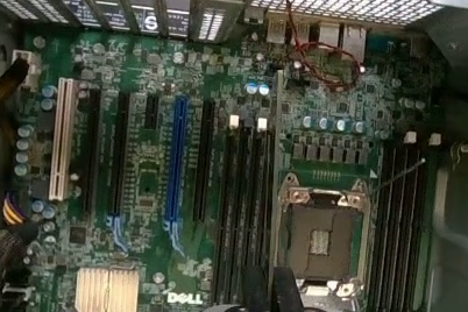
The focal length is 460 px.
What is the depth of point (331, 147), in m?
0.350
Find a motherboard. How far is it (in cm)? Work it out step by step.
Location: (177, 164)
Endpoints: (11, 185), (424, 185)
Span in pixels = 424 - 11 = 413 px
Actual span: about 31.2 cm
Depth = focal length * actual span / span in pixels = 460 * 31.2 / 413 = 34.8 cm
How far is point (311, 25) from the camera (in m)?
0.330
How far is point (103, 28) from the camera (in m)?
0.326
